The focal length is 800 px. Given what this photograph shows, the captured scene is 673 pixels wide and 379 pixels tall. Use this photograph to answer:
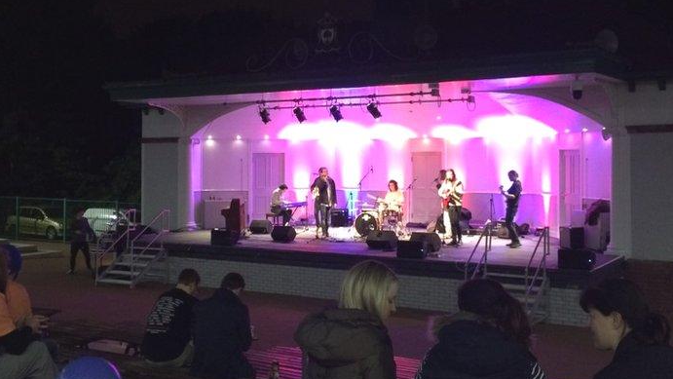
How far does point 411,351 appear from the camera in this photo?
1090 centimetres

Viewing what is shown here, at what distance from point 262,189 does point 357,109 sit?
3.77 metres

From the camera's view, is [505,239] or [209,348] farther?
[505,239]

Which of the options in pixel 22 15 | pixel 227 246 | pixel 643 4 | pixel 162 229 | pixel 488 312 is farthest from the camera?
pixel 22 15

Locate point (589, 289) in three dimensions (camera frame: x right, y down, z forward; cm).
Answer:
(122, 48, 386)

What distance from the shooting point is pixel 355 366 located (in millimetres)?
3683

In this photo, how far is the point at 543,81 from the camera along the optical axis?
1467cm

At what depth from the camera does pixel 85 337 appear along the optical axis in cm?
881

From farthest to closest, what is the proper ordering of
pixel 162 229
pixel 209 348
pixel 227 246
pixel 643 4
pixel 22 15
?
pixel 22 15
pixel 643 4
pixel 162 229
pixel 227 246
pixel 209 348

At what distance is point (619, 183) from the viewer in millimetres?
14601

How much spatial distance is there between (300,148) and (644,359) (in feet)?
64.4

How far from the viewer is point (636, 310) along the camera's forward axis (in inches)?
141

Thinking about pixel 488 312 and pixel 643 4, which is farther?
pixel 643 4

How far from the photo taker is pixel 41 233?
2763 centimetres

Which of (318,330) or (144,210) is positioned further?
(144,210)

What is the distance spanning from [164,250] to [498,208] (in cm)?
842

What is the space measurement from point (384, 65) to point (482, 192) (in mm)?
6314

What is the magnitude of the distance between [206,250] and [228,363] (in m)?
10.5

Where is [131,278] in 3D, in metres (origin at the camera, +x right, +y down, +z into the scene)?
(-4.36, 1.89, 17.18)

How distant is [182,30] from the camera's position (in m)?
46.3

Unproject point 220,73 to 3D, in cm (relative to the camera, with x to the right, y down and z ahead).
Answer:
(-261, -261, 1816)

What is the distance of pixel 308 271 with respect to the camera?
15779mm

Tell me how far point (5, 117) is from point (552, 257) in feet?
93.0
